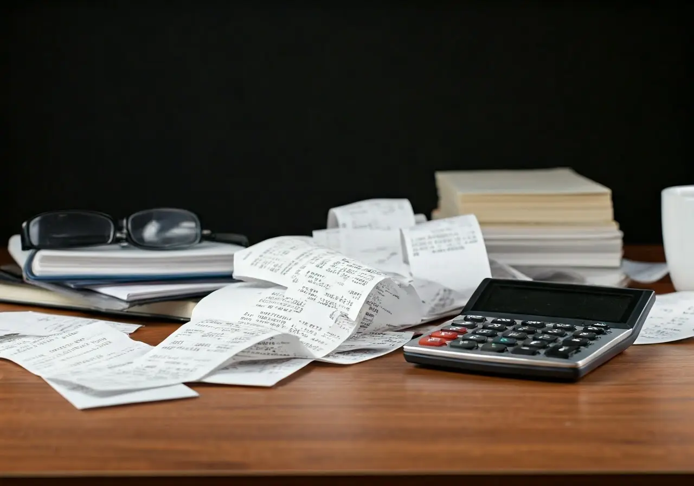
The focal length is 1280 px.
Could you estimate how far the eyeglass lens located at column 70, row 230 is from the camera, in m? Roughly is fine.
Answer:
Its depth is about 0.94 metres.
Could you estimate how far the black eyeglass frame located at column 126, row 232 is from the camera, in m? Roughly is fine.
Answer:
Its depth is about 0.95 metres.
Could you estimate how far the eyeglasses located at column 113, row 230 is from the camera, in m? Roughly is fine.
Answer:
Its depth is about 0.95 metres.
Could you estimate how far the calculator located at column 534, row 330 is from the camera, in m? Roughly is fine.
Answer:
Its depth is about 0.77 metres.
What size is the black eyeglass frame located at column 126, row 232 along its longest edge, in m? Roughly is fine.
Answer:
It's 0.17 metres long.
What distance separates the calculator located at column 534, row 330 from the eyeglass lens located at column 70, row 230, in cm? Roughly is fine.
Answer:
Roughly 36 centimetres.
